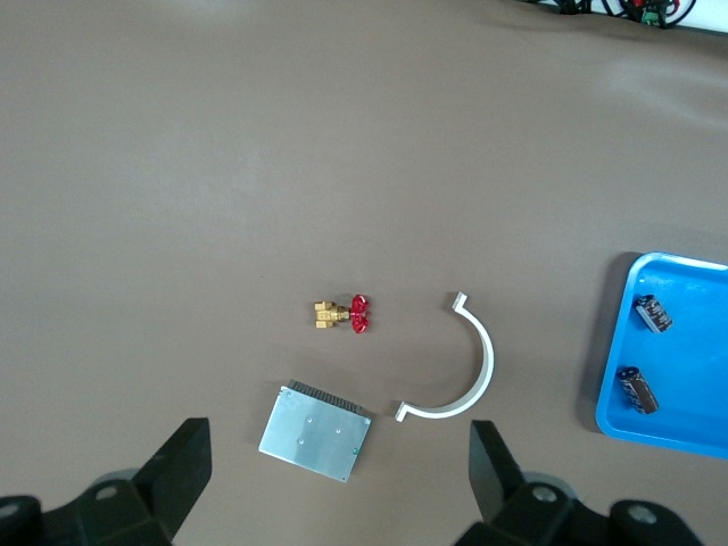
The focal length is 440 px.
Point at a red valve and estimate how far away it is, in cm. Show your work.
Pixel: (360, 306)
Opposite edges: (357, 332), (360, 295)
Size in pixels = √((360 - 357)² + (332 - 295)²) = 37 px
Physical size ≈ 5.0 cm
Distance = focal length · physical size / size in pixels = 440 · 5.0 / 37 = 59.5 cm
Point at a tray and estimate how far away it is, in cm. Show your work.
Pixel: (680, 361)
Opposite edges: (659, 445), (694, 259)
Size in pixels = √((694 - 659)² + (445 - 259)²) = 189 px
Physical size ≈ 25.9 cm
Distance = focal length · physical size / size in pixels = 440 · 25.9 / 189 = 60.3 cm
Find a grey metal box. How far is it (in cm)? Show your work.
Pixel: (316, 429)
Opposite edges: (272, 414), (360, 447)
Size in pixels = √((360 - 272)² + (447 - 414)²) = 94 px
Physical size ≈ 12.8 cm
Distance = focal length · physical size / size in pixels = 440 · 12.8 / 94 = 59.9 cm
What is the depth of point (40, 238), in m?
0.61
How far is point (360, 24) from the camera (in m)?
0.59
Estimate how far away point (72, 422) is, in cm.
63.2
